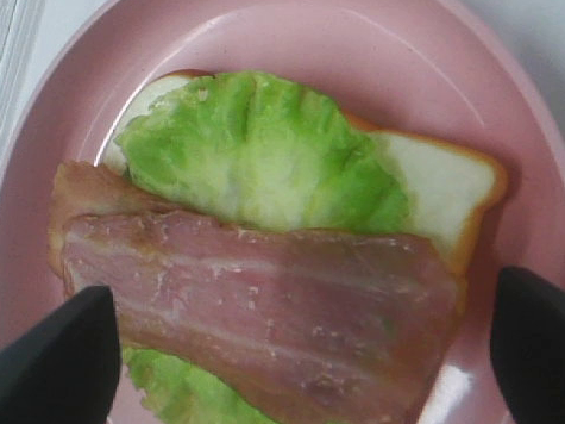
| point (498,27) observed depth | 17.4 centimetres |
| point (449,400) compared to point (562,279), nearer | point (562,279) |
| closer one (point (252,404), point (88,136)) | point (252,404) |
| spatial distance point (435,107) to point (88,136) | 13.0 centimetres |
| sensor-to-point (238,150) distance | 17.8 centimetres |
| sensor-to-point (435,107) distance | 16.8 centimetres |
